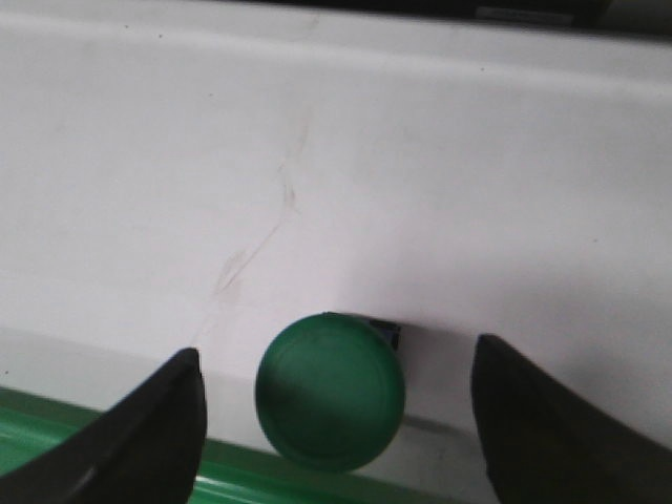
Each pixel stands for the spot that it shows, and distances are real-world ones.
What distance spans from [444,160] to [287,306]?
0.293 ft

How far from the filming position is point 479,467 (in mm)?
192

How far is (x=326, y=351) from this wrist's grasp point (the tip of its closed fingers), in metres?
0.018

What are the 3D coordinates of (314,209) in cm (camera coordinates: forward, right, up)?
(22.0, -0.8, 1.3)

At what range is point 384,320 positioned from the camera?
0.681ft

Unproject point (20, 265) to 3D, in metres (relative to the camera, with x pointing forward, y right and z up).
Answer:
(0.234, -0.140, -0.011)

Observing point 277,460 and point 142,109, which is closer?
point 277,460

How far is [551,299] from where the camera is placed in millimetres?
201

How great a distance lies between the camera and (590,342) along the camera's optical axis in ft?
0.644

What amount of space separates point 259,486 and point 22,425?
90 mm

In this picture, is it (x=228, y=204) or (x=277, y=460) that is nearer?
(x=277, y=460)

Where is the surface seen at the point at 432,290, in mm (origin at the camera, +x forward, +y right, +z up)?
(207, 40, -20)

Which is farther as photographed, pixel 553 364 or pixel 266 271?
pixel 266 271

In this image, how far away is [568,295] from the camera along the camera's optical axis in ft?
0.656

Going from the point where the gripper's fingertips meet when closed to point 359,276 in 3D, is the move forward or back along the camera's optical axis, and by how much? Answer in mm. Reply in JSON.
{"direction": "forward", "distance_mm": 96}

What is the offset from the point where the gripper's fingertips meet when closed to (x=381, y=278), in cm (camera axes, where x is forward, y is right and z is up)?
(9.4, 1.7, 1.6)

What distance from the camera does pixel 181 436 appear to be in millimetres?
97

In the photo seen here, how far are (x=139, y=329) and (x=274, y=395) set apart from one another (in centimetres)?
11.0

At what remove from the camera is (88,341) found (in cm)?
22.2

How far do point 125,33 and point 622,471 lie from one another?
0.856 ft

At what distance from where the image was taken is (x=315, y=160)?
8.81 inches

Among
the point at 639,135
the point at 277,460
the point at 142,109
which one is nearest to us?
the point at 277,460

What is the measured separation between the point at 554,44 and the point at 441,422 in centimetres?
16.1

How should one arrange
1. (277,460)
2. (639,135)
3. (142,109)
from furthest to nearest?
(142,109)
(639,135)
(277,460)

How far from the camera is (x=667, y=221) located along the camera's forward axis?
200mm

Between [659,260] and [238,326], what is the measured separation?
0.546 ft

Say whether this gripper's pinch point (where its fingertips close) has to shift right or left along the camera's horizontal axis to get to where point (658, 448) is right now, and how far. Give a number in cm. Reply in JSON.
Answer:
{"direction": "right", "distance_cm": 4.1}
